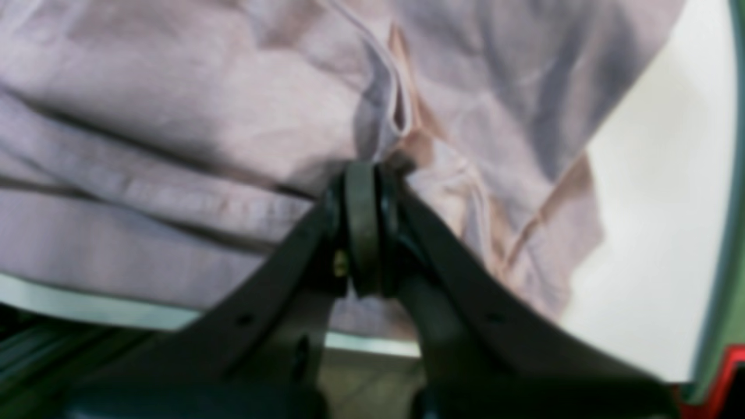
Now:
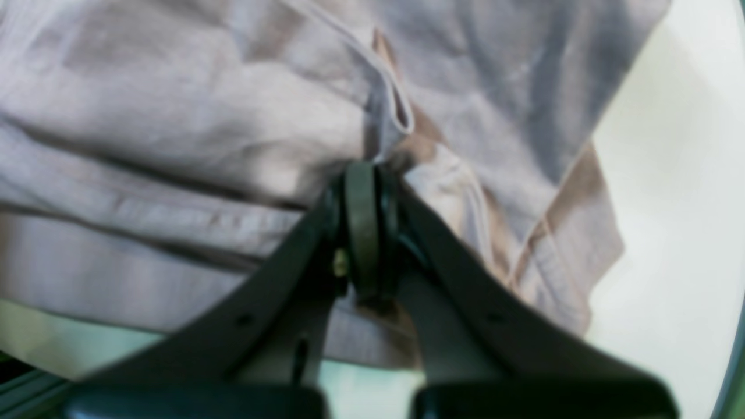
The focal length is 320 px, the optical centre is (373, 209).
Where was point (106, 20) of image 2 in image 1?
out of view
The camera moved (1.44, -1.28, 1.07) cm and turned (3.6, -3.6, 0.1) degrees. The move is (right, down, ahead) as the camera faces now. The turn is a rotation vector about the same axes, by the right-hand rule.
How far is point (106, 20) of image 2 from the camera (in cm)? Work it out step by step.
Same point in image 1: out of view, so can't triangulate
Depth ≈ 10.8 cm
